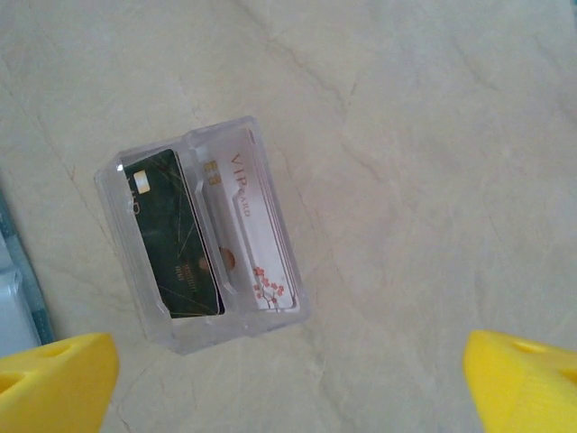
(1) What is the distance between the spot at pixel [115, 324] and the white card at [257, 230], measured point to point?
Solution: 10.6 cm
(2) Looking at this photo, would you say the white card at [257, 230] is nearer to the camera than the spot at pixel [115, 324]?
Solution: yes
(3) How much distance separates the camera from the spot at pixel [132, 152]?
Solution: 20.9 cm
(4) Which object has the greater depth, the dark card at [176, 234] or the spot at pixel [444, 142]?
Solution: the spot at pixel [444, 142]
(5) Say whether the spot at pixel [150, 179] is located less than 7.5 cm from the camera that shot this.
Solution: no
